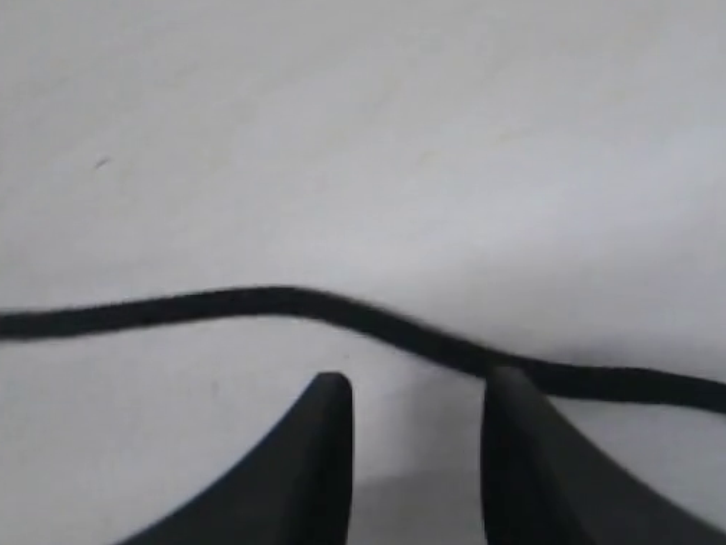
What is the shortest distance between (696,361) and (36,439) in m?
0.158

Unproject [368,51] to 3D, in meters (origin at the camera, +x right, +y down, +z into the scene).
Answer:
(0.001, -0.053, 0.169)

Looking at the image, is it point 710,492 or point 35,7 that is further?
point 35,7

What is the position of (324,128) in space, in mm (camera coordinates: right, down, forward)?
(-9, -35, 171)

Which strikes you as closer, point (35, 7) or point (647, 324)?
point (647, 324)

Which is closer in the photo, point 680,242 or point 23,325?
point 680,242

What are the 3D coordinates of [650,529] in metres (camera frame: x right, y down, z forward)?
(0.028, 0.025, 0.069)

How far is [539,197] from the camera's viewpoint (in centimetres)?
16.0

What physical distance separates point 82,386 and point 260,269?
0.054m

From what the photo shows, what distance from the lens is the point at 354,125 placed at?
169 millimetres

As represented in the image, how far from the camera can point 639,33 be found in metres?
0.157

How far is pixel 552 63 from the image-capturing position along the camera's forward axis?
0.526 feet

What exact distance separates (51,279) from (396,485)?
0.100m

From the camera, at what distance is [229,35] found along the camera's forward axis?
6.96 inches

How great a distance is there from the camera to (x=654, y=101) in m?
0.155

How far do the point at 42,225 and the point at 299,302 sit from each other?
70 millimetres

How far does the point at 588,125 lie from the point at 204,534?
125 millimetres

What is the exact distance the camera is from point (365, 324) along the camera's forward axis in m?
0.166

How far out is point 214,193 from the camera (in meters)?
0.176

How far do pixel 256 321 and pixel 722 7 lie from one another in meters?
0.127

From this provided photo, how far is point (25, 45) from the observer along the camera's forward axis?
18.8 centimetres
